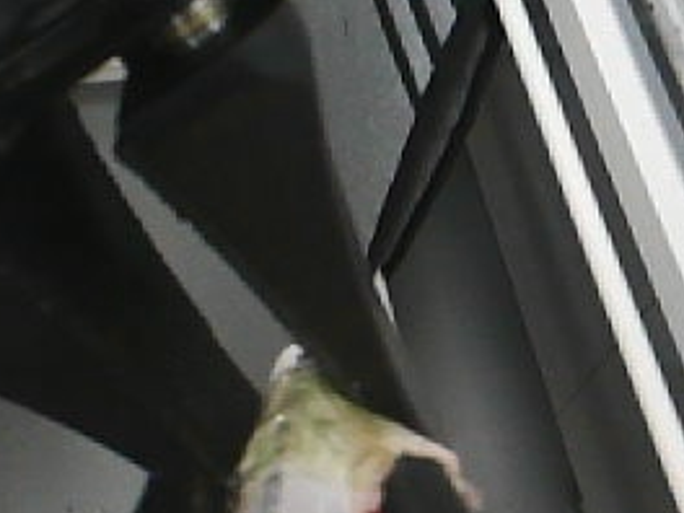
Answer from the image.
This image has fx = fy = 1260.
Input: Tell me the distance between the camera and pixel (317, 112).
A. 0.086m
B. 0.134m
C. 0.208m
Output: B.
Input: From this vantage point, how far off is pixel (161, 76)?
A. 0.129m
B. 0.243m
C. 0.457m
Output: A.
Input: Report the point-to-point distance between pixel (19, 133) and pixel (636, 319).
A. 0.321m
B. 0.173m
Output: A.
